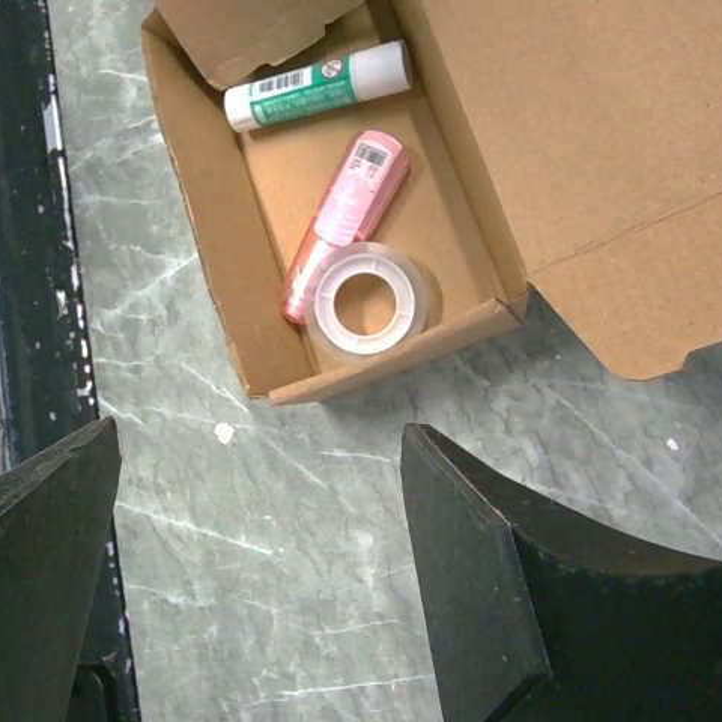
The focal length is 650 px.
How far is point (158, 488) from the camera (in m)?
0.320
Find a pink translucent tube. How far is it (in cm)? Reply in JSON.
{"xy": [373, 169], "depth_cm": 26.6}
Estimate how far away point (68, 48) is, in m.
0.373
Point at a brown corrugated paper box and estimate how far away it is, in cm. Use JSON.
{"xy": [634, 134], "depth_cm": 18.7}
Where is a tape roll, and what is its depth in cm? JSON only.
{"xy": [364, 259], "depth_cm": 26.2}
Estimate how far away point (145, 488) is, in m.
0.323
